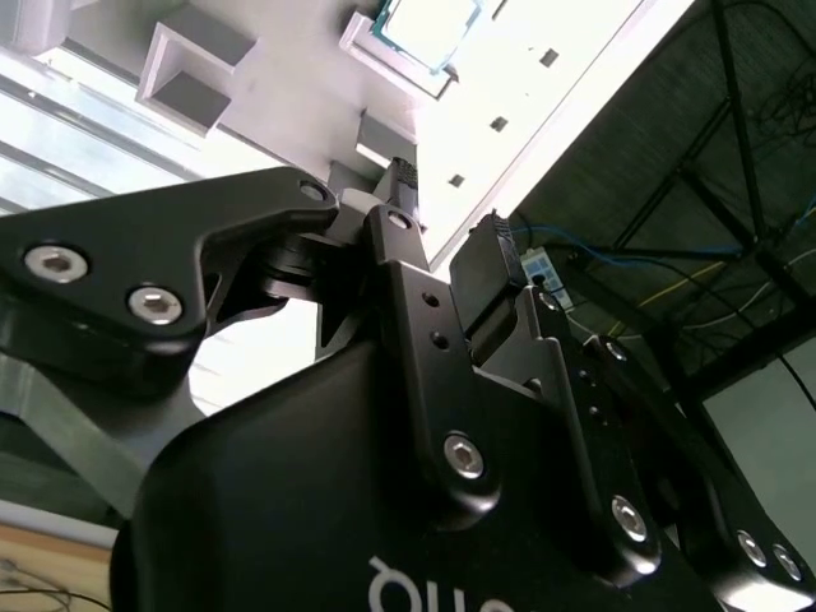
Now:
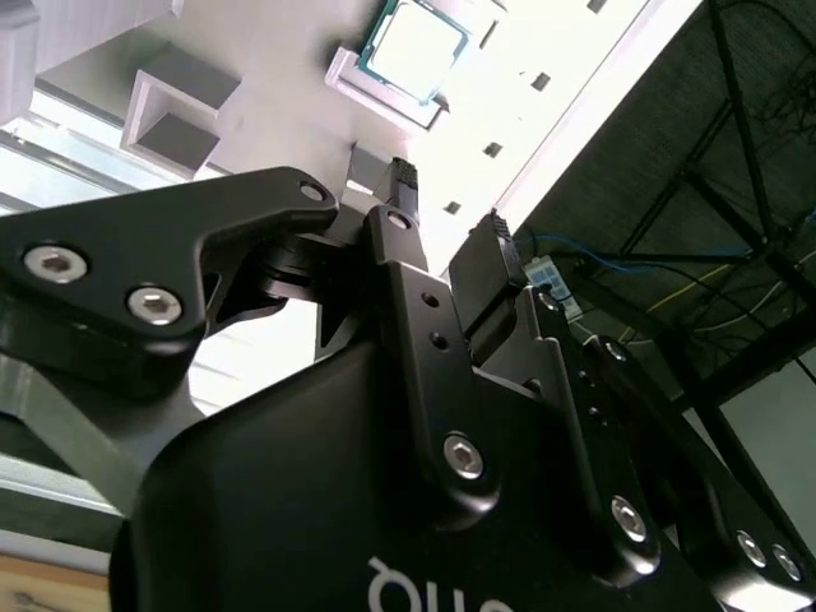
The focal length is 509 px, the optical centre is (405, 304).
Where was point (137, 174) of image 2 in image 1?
[146, 132]
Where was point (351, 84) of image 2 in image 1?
[364, 50]
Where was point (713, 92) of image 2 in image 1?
[712, 91]
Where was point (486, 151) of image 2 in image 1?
[492, 125]
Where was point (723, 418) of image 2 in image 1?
[706, 414]
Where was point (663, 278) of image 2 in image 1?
[655, 274]
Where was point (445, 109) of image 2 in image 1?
[455, 79]
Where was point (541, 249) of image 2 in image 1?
[536, 240]
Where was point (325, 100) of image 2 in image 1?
[338, 65]
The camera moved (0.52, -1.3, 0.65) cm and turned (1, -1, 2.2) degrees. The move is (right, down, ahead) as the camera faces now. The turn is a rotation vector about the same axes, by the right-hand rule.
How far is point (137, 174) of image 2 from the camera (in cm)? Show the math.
In image 1: (146, 132)
Lens distortion: small
Corrected for the turn = (146, 132) rotated by (-1, 1, -2.2) degrees = (152, 153)
Disparity in y = 153 − 174 = -21 px
Pixels from centre = 153 − 304 = -151 px
Depth = (focal length × move down − pixels from centre × move ahead) ÷ disparity = (509 × (-1.3) − (-151) × 0.65) ÷ (-21) = (-661.7 − (-98.15)) ÷ (-21) = -563.55 ÷ (-21) = 26.8 cm
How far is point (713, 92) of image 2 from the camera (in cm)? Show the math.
In image 1: (712, 91)
Lens distortion: small
Corrected for the turn = (712, 91) rotated by (-1, 1, -2.2) degrees = (714, 87)
Disparity in y = 87 − 92 = -5 px, too small to triangulate
Depth by eye ≈ 104.5 cm
